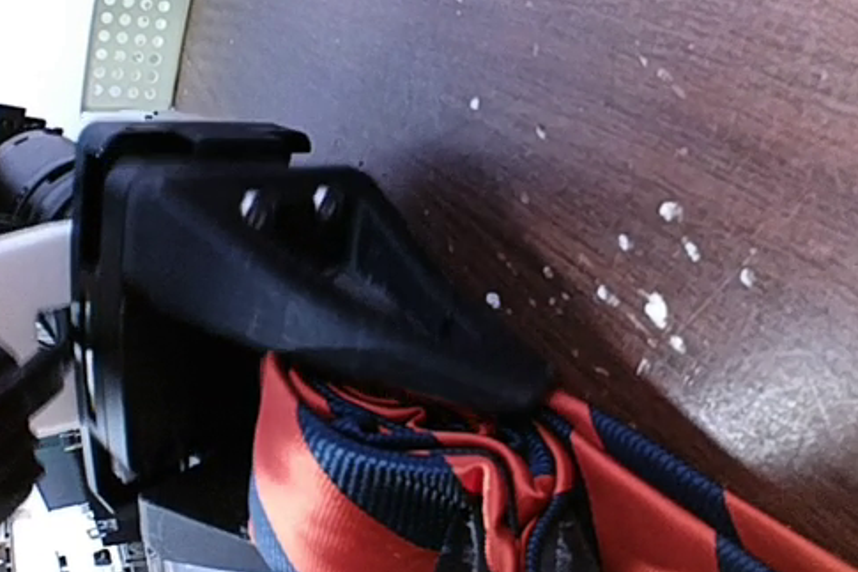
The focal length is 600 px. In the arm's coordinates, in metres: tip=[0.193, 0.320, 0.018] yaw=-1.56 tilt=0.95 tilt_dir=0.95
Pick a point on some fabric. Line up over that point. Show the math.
Fabric: at (365, 477)
Spot straight below the gripper: (575, 512)
Offset right in the image ≈ -0.009 m
Offset up in the image ≈ 0.014 m
Image right, in the arm's axes = (cos(yaw), sin(yaw)) = (cos(-1.56), sin(-1.56)) = (0.011, -1.000)
Image up, in the arm's axes = (-sin(yaw), cos(yaw)) = (1.000, 0.011)
Move = offset right × image right + offset up × image up = -0.009 × (0.011, -1.000) + 0.014 × (1.000, 0.011) = (0.014, 0.009) m
Target = tip + move = (0.193, 0.320) + (0.014, 0.009) = (0.207, 0.329) m
Length of the move = √(0.014² + 0.009²) = 0.017 m
Lined up to begin with (within 0.02 m)? 0.017 < 0.02, so yes
